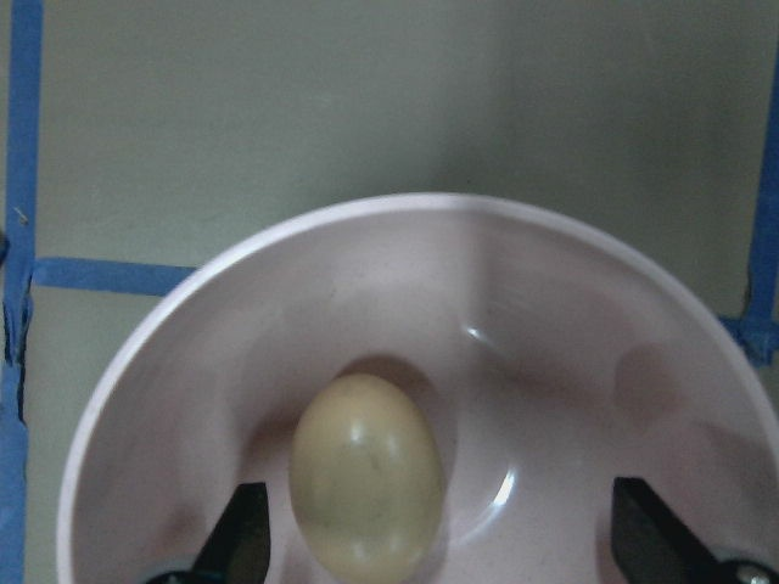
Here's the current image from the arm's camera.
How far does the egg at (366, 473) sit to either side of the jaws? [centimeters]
Roughly 1.9 cm left.
